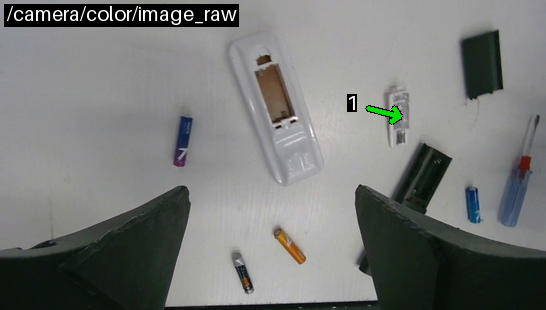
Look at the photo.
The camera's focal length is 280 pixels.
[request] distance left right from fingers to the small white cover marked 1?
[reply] 122mm to the right
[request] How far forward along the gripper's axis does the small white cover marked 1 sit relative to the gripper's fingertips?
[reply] 127mm
